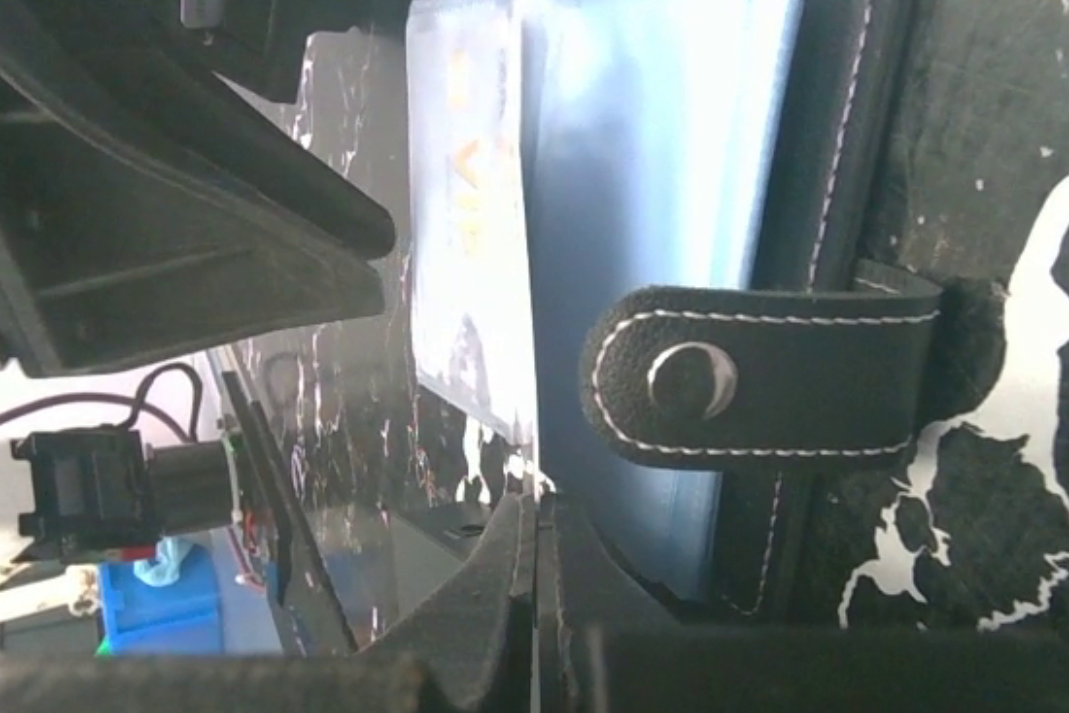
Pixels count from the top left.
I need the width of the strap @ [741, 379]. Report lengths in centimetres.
2.1 cm.
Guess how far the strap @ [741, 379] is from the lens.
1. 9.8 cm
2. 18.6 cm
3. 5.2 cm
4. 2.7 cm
1.
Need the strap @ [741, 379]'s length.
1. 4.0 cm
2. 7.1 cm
1.
